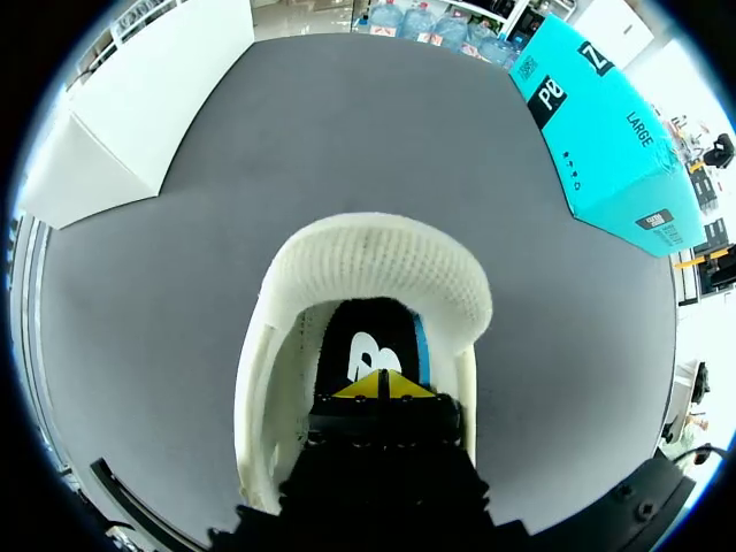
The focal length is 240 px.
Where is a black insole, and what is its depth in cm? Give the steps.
Location: (369, 334)
Opposite edges: (321, 349), (416, 337)
Size in pixels = √((416 - 321)² + (349 - 337)²) = 96 px
Physical size ≈ 5.2 cm
Distance = focal length × physical size / size in pixels = 240 × 5.2 / 96 = 13.0 cm
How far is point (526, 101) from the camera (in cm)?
22.7
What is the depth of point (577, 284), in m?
0.186
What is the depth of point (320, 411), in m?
0.072
